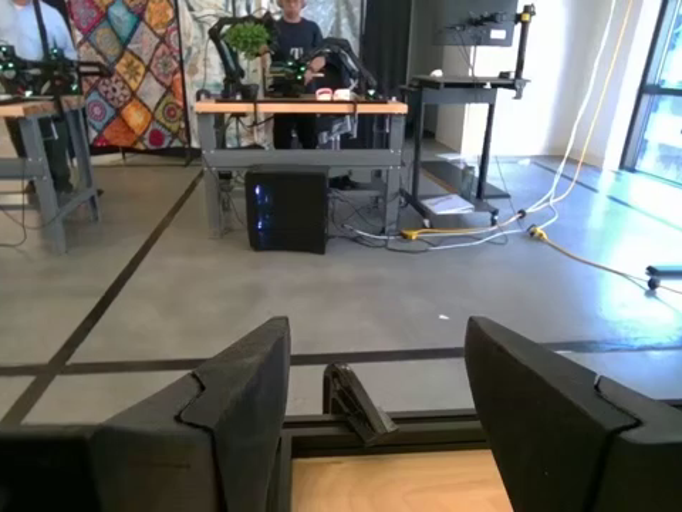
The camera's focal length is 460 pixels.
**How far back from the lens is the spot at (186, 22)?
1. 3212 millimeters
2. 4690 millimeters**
2. 4690 millimeters

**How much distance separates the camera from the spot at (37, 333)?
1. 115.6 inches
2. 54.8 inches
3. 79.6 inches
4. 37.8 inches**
3. 79.6 inches

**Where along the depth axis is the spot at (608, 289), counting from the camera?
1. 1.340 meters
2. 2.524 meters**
2. 2.524 meters

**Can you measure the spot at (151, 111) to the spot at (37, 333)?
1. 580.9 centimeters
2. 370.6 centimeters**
2. 370.6 centimeters

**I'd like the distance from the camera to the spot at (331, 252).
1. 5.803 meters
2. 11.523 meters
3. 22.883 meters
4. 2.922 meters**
4. 2.922 meters

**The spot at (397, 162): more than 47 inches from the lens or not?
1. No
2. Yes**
2. Yes

